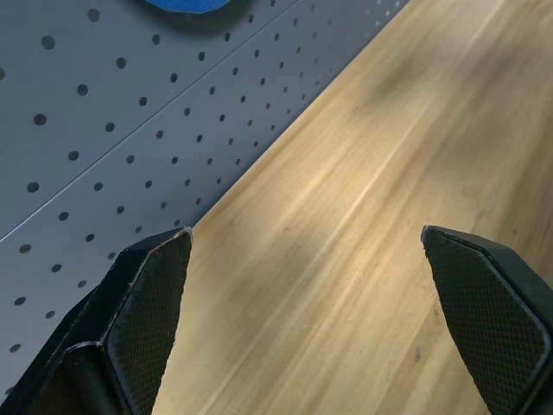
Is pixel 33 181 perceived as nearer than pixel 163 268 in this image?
No

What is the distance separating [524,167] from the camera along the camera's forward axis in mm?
270

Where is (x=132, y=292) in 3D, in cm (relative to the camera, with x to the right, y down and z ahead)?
(-2.8, 1.7, 6.7)

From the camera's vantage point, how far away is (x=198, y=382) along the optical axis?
220mm

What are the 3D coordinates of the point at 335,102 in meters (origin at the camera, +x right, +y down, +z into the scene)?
(0.060, -0.109, 0.346)

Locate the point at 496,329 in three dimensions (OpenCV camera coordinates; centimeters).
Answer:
(4.6, 2.5, 7.0)

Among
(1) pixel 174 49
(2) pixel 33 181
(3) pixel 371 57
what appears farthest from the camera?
(3) pixel 371 57

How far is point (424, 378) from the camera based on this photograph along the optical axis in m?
0.20

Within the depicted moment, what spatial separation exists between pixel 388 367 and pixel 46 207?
218mm

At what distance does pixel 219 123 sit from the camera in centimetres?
25.9

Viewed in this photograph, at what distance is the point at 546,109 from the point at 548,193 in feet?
0.31

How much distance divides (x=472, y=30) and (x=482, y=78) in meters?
0.08

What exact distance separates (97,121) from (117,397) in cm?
16.0

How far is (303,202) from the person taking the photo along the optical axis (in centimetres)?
28.4

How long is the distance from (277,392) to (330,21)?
0.31 meters

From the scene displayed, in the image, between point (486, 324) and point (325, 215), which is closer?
point (486, 324)

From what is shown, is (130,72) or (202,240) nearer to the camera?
(130,72)

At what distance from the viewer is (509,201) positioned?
0.26 metres

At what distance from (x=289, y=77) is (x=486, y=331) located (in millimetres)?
273

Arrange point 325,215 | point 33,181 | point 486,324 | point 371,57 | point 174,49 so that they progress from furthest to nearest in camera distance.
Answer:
point 371,57
point 325,215
point 174,49
point 33,181
point 486,324

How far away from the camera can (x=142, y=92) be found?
19.5 centimetres

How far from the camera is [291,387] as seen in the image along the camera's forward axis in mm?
210

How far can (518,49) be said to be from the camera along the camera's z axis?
34.9 cm
